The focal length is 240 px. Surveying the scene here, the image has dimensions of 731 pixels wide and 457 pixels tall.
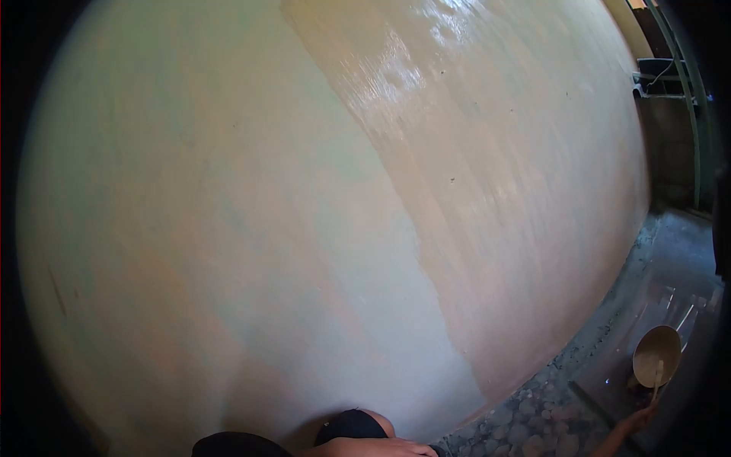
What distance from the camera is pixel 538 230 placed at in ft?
1.179

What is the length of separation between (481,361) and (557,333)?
28.4 centimetres

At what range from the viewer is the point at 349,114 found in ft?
0.901

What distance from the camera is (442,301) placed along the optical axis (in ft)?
1.142

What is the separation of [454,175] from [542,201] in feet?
0.661

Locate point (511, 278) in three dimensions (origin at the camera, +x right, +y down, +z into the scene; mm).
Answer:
(252, 102, 368)

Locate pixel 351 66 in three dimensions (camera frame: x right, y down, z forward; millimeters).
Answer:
(-31, -210, 264)

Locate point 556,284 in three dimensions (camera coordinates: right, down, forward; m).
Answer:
(0.417, 0.142, 0.403)

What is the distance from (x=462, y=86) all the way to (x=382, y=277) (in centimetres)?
31.0

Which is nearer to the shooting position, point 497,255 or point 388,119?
point 388,119

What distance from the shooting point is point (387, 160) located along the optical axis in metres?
0.294

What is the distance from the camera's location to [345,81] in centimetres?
26.6

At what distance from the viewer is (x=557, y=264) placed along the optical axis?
1.286ft

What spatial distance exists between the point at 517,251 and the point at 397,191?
0.250 m

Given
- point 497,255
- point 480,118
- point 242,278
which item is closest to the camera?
point 242,278

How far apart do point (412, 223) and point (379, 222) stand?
0.046m

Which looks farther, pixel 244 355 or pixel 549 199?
pixel 549 199

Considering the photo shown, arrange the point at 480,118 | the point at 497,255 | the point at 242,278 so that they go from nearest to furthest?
the point at 242,278 < the point at 480,118 < the point at 497,255

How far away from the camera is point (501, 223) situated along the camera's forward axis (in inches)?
13.44

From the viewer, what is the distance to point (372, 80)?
272mm

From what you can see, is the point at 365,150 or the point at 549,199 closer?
the point at 365,150

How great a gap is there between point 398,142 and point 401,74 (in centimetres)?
10.2

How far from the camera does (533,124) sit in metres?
0.324
